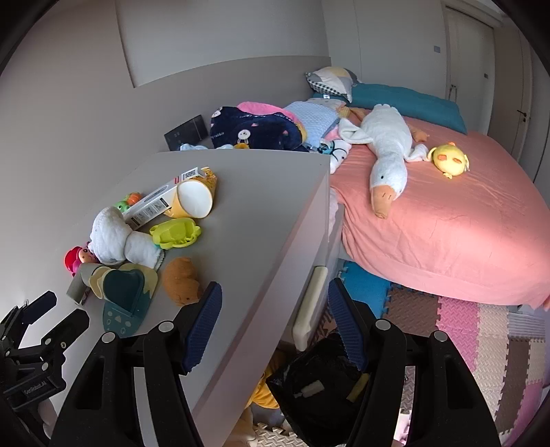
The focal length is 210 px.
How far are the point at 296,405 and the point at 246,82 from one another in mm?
1364

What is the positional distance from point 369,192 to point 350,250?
0.268 m

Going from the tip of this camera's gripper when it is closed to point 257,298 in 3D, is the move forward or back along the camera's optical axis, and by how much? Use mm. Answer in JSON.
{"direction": "forward", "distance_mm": 52}

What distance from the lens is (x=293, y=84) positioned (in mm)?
1203

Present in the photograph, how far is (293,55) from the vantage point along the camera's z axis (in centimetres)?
109.6

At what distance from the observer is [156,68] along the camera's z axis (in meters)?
0.406

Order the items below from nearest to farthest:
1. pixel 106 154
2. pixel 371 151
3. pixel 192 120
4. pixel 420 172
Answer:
pixel 106 154 → pixel 192 120 → pixel 420 172 → pixel 371 151

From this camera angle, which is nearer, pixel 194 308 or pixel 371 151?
pixel 194 308

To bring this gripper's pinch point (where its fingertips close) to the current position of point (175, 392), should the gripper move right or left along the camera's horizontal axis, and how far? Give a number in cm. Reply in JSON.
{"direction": "left", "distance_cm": 3.0}

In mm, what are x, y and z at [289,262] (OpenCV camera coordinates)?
(17, 36, 241)

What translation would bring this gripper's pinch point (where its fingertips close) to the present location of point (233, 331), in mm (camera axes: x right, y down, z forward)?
(-35, 47, 30)

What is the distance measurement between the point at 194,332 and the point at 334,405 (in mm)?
810

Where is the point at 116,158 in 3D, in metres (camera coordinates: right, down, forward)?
(-0.413, -0.189, 0.412)

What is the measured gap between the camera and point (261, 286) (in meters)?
0.188

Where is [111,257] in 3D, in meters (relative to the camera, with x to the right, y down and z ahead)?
(-0.200, 0.032, 0.200)

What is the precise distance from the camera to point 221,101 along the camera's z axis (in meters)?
0.699

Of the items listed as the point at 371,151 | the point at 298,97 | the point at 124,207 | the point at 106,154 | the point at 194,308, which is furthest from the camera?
the point at 298,97

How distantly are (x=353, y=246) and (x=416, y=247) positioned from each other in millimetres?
261

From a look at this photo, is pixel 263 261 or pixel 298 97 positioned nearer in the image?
pixel 263 261

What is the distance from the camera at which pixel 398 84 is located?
1826 millimetres

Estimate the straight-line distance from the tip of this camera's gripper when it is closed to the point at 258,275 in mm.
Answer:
69

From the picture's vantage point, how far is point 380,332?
6.9 cm

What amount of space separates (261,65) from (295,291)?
109.2cm

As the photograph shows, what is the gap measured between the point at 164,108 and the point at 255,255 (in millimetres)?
577

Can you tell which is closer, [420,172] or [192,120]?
[192,120]

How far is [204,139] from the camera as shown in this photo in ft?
2.204

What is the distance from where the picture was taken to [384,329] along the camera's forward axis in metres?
0.070
